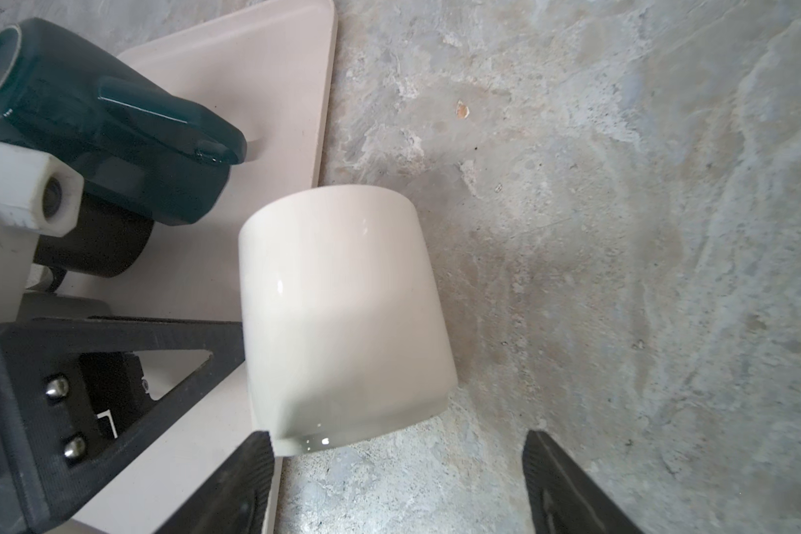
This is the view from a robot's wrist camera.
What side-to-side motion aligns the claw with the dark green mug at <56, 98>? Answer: From here, 18.2cm to the left.
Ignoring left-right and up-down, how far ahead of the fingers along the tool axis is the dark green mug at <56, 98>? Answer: Approx. 12.8cm.
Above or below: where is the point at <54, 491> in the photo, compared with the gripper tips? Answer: The point at <54, 491> appears below the gripper tips in the photo.
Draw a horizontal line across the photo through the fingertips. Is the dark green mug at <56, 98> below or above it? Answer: In the photo, the dark green mug at <56, 98> is above the fingertips.
